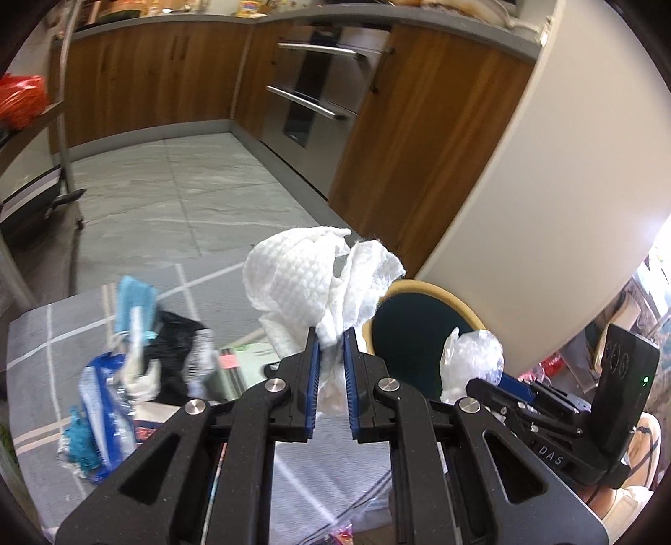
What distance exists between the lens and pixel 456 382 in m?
0.17

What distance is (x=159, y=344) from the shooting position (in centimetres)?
19.2

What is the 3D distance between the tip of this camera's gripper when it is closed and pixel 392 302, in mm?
309

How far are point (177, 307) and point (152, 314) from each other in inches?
1.70

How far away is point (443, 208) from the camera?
0.54 metres

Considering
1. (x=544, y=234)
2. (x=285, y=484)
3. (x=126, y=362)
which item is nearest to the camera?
(x=126, y=362)

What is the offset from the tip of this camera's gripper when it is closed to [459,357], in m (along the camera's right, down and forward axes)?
(0.097, 0.028, 0.044)

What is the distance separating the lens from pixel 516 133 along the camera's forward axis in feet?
0.93

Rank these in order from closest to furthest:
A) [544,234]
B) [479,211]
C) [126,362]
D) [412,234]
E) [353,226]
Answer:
1. [126,362]
2. [544,234]
3. [479,211]
4. [412,234]
5. [353,226]

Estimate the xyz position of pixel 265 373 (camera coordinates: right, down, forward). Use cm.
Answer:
(-7.2, 10.5, 25.6)

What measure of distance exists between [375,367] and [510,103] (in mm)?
560

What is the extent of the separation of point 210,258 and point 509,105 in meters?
0.63

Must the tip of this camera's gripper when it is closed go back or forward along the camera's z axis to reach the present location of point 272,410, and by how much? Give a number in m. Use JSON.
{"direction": "back", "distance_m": 0.062}

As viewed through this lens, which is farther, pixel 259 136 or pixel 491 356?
pixel 259 136

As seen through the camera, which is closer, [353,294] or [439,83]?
[353,294]

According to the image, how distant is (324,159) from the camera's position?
801mm

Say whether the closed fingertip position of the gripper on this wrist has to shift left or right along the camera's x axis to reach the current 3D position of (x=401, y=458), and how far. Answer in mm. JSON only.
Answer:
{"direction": "right", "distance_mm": 16}

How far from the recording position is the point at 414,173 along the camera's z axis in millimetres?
569

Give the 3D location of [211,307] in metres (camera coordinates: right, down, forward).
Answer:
(-0.165, 0.043, 0.324)

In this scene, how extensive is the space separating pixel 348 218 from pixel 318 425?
645 millimetres

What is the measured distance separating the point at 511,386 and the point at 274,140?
3.821 feet

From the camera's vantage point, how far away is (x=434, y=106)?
0.46 meters

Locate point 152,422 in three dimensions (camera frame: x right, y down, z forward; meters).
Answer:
(-0.153, 0.124, 0.152)

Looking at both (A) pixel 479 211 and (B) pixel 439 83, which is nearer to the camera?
(A) pixel 479 211

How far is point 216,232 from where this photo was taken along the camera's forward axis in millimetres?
756

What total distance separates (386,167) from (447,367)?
0.58 metres

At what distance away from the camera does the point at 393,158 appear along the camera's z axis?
602mm
